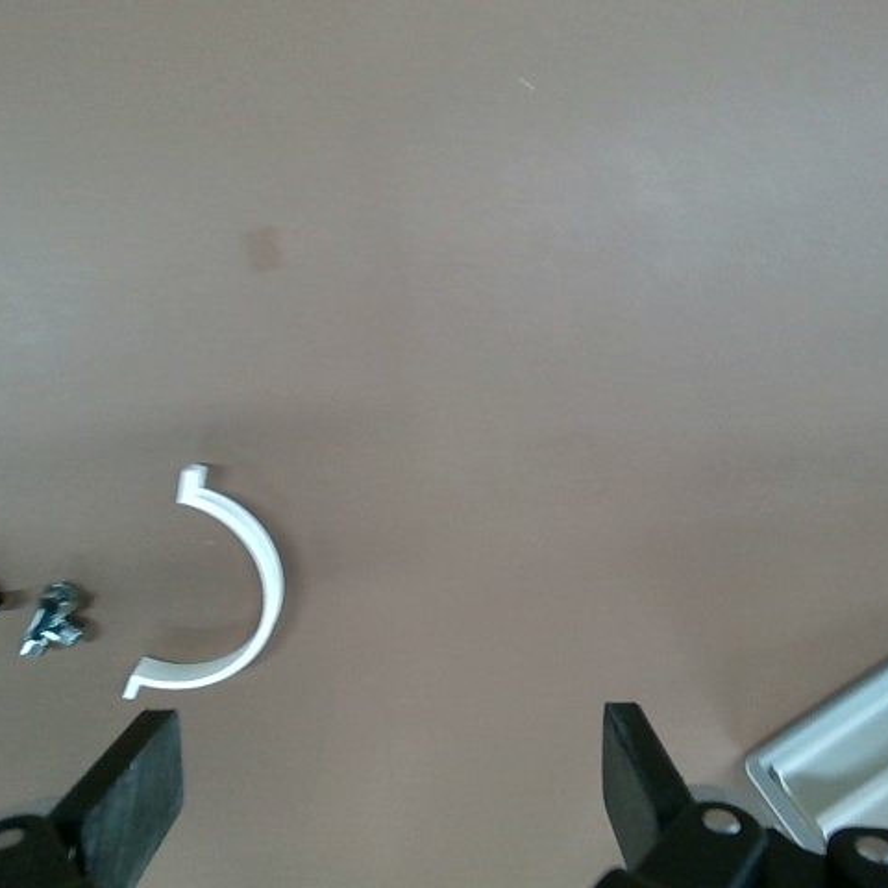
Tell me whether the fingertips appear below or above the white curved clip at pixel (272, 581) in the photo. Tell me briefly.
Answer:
The fingertips appear below the white curved clip at pixel (272, 581) in the photo.
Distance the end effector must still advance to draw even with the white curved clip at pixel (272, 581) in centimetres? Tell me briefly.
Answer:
38.5 centimeters from the fingertips.
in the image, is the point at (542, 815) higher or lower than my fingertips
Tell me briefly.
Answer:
The point at (542, 815) is lower in the image.
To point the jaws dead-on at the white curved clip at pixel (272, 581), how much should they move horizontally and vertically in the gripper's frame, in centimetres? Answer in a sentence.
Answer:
The gripper should go 12.0 centimeters left and 7.2 centimeters down.
